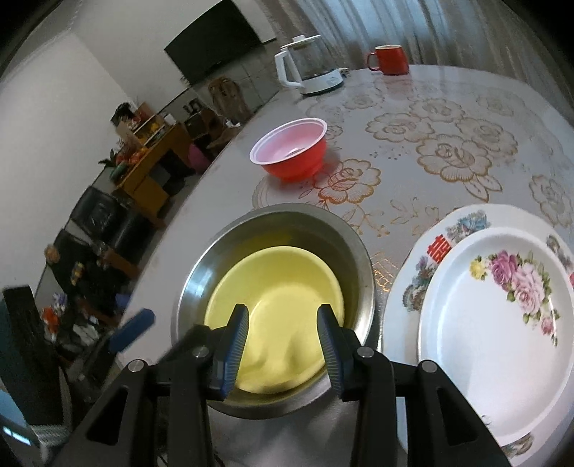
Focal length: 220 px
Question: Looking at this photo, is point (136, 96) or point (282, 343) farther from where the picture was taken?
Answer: point (136, 96)

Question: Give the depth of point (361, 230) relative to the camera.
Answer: about 212 millimetres

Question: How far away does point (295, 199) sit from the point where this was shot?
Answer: about 281 millimetres

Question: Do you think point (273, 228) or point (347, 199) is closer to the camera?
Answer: point (273, 228)

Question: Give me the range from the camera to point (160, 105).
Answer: about 2139 millimetres

